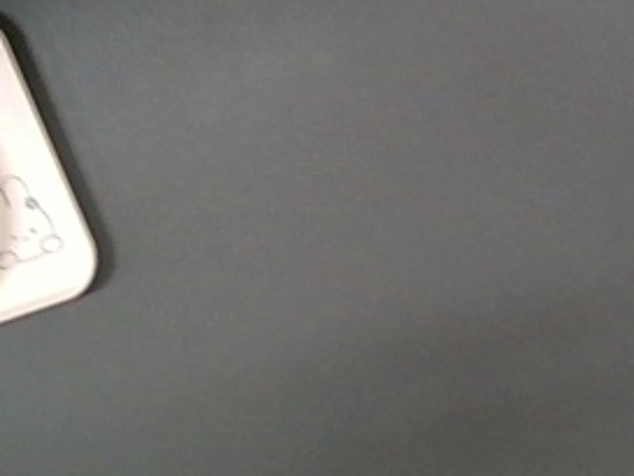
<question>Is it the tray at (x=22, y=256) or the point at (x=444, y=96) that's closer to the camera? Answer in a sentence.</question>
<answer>The nearer one is the point at (x=444, y=96).</answer>
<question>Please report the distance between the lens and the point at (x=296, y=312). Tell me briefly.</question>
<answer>Somewhere near 26.3 in.</answer>
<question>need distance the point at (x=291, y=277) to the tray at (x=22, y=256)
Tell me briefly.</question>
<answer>About 8.3 in apart.</answer>
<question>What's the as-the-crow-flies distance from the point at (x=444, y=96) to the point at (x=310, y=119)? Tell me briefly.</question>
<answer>3.8 in or so.</answer>
